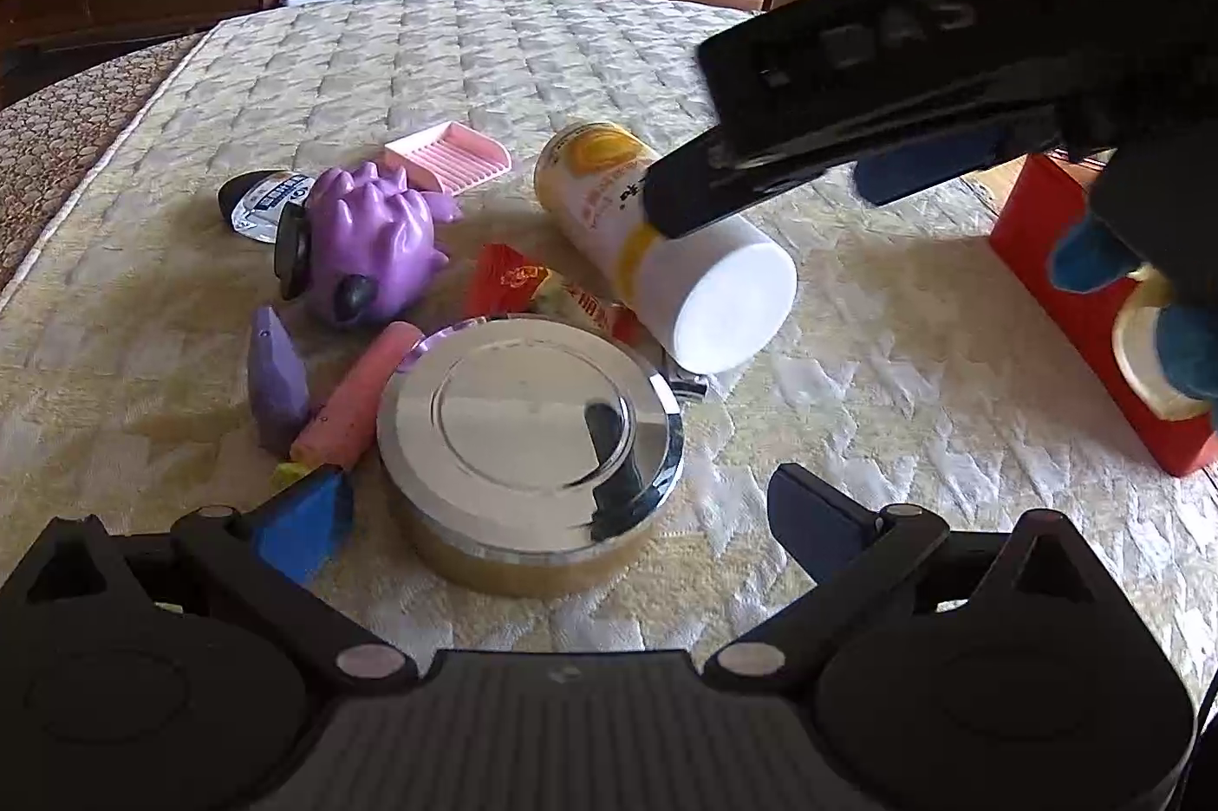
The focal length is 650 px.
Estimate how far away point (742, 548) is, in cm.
15.8
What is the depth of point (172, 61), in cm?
38.9
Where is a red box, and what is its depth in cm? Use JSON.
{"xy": [1077, 320], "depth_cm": 24.5}
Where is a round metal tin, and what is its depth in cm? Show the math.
Location: (530, 427)
Endpoints: (378, 410), (667, 502)
Apparent size = sqrt((667 - 378)^2 + (502 - 410)^2) = 303 px
True size: about 7.2 cm
Distance = focal length * true size / apparent size = 650 * 7.2 / 303 = 15.4 cm
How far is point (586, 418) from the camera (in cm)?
15.6
